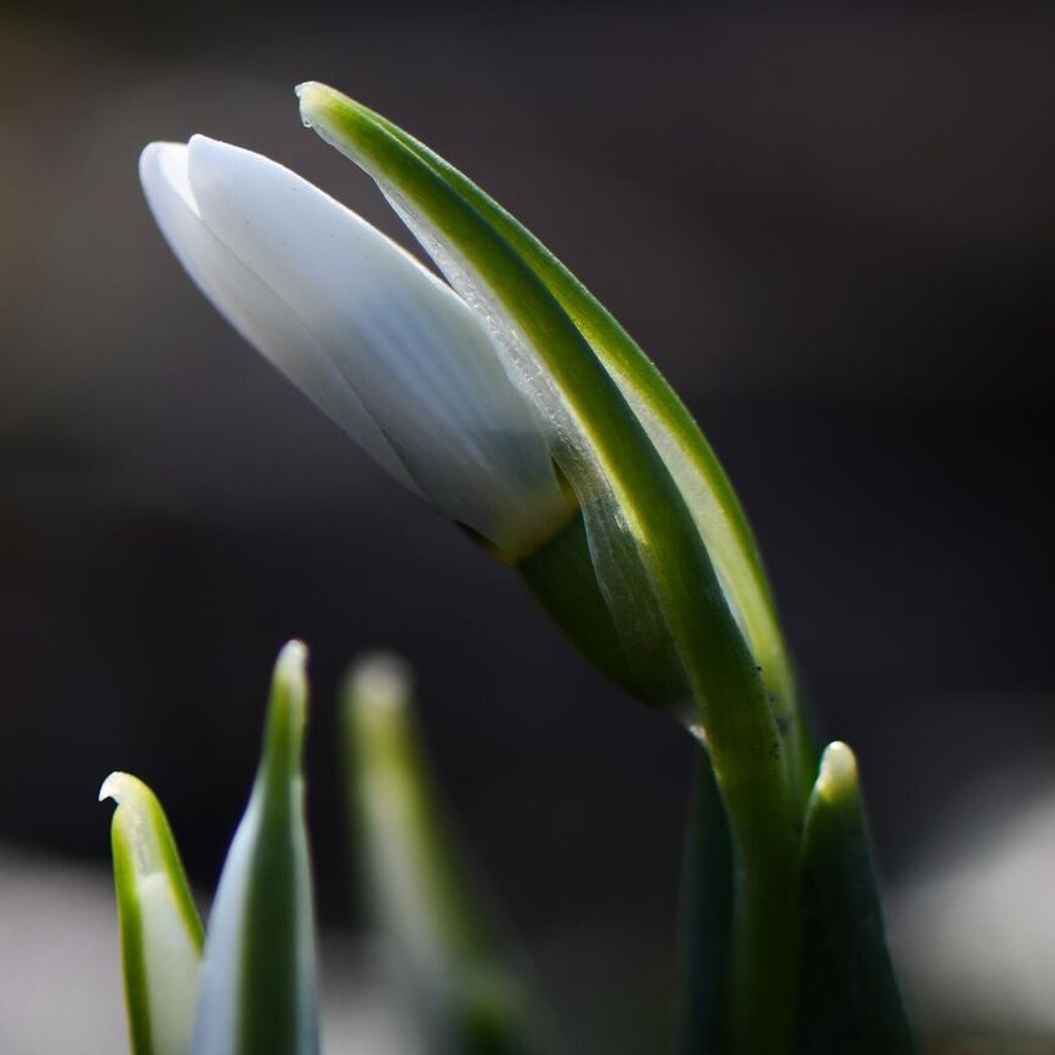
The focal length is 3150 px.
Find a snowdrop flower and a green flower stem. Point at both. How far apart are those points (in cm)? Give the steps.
Snowdrop flower: pixel (364, 338), depth ≈ 12.0 cm
Green flower stem: pixel (697, 624), depth ≈ 12.2 cm
Difference in the image plane ≈ 1.7 cm
Depth difference = 12.2 − 12.0 = 0.2 cm
Distance = √(difference in the image plane² + depth difference²) = √(1.7² + 0.2²) = 1.7 cm
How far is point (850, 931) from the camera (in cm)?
12.7
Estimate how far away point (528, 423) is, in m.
0.12
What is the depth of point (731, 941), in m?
0.13
